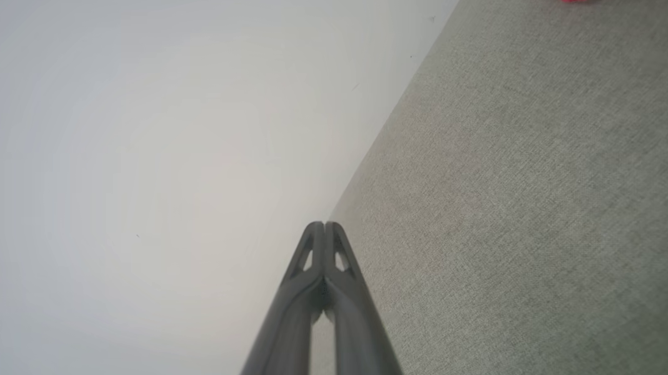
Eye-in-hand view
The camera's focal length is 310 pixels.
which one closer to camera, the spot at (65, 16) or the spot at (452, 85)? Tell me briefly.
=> Should be the spot at (452, 85).
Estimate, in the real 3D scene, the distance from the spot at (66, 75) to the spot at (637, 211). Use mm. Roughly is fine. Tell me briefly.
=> Approximately 617 millimetres.
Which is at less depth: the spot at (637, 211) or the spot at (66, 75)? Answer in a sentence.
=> The spot at (637, 211) is in front.
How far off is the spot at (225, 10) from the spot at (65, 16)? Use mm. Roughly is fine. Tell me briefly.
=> roughly 218 millimetres
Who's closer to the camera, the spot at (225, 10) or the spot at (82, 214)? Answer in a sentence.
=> The nearer one is the spot at (225, 10).
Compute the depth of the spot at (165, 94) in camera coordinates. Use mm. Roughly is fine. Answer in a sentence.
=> The camera is 460 millimetres from the spot at (165, 94).
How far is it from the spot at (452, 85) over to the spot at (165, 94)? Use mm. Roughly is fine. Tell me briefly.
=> Somewhere around 414 millimetres.
